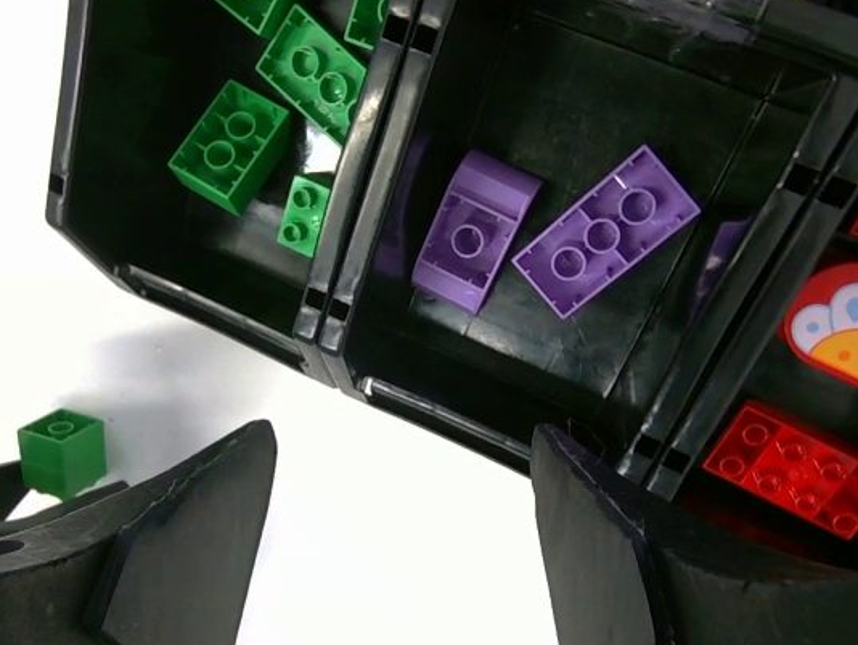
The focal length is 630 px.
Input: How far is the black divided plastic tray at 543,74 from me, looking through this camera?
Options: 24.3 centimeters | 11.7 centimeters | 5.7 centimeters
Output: 24.3 centimeters
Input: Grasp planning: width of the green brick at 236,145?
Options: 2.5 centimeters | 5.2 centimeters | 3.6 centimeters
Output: 3.6 centimeters
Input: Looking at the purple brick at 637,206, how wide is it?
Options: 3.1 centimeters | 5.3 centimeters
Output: 3.1 centimeters
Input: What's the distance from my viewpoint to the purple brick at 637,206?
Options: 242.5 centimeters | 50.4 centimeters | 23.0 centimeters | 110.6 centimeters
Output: 23.0 centimeters
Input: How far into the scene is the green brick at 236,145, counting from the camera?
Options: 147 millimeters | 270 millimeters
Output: 270 millimeters
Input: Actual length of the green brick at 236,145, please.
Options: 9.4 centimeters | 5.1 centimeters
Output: 5.1 centimeters
